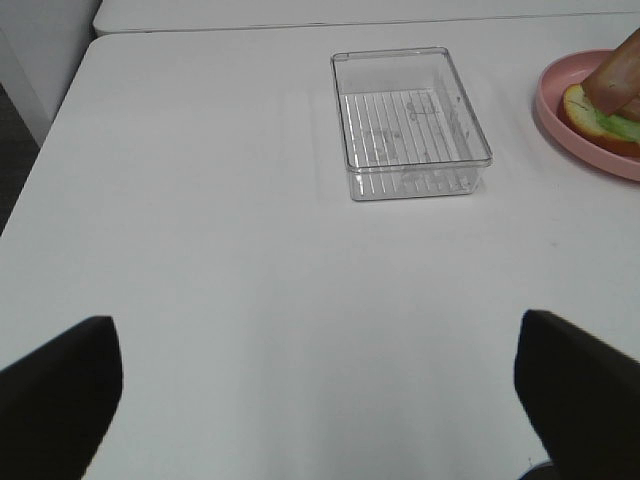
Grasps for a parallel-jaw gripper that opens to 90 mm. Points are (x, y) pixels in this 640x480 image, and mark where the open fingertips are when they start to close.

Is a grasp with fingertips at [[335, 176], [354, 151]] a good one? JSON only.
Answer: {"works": false, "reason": "slips"}

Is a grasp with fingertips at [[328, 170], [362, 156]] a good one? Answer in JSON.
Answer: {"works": true}

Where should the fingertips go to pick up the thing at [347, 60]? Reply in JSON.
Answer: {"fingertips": [[433, 123], [483, 119]]}

